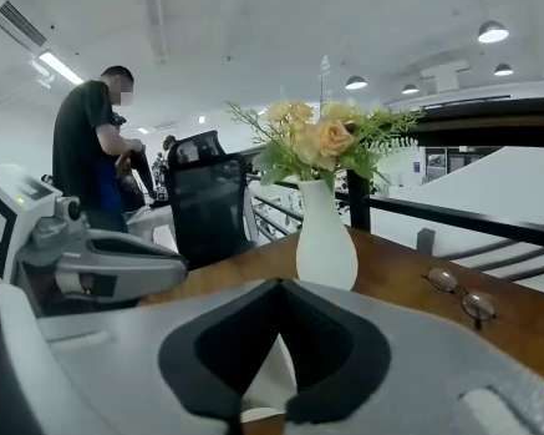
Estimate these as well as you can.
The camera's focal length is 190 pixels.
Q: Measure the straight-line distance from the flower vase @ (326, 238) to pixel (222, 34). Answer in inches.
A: About 161.1 in, straight-line.
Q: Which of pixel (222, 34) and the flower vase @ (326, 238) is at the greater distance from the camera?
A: Pixel (222, 34), by depth.
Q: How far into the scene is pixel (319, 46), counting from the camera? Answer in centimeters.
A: Roughly 297.5 cm from the viewpoint.
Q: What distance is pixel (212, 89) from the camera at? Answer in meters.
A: Close to 3.373 m.
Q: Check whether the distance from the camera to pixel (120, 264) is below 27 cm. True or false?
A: true
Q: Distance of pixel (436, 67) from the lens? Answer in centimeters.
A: The camera is 286.4 cm from pixel (436, 67).
